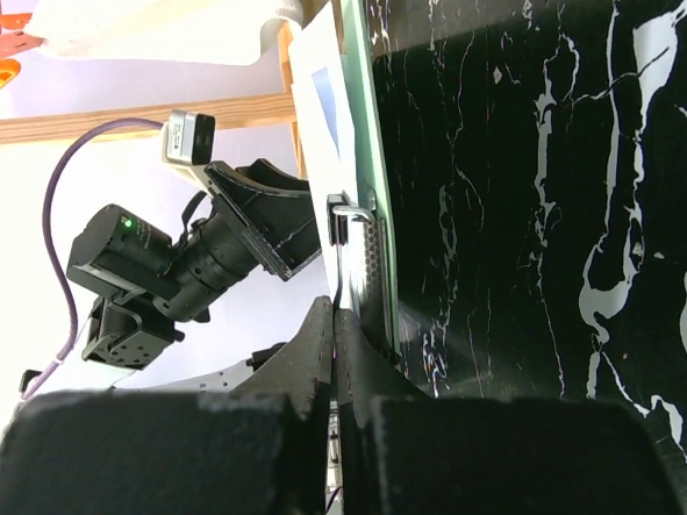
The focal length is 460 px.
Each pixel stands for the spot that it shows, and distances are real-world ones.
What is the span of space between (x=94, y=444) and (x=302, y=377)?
55 mm

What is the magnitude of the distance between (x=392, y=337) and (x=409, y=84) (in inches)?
8.64

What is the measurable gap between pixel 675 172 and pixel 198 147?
323mm

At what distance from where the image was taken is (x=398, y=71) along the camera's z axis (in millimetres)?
315

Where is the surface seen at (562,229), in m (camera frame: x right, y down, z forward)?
(0.077, -0.010, 0.161)

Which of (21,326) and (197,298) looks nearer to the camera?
(197,298)

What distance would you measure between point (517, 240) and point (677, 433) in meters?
0.09

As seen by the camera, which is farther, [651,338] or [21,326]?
[21,326]

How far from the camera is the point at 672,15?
0.352 ft

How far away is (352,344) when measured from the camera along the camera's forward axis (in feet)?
0.34

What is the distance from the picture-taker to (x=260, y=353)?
61.7 cm

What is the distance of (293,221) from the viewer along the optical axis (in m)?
0.33

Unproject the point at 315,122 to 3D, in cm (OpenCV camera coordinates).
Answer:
(-0.9, -4.2, 14.0)

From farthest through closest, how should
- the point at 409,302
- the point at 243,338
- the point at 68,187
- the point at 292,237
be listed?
the point at 243,338 > the point at 68,187 > the point at 409,302 > the point at 292,237

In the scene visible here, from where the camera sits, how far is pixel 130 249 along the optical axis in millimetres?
344

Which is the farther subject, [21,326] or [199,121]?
[21,326]

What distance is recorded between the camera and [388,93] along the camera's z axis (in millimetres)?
345

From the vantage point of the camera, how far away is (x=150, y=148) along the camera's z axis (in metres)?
0.77

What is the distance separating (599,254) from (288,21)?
36.7 centimetres

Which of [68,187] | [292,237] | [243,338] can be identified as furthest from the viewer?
[243,338]

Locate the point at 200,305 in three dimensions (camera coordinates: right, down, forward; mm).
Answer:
(-125, 42, 397)

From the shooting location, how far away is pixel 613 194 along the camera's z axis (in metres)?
0.13

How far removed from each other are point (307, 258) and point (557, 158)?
0.680ft
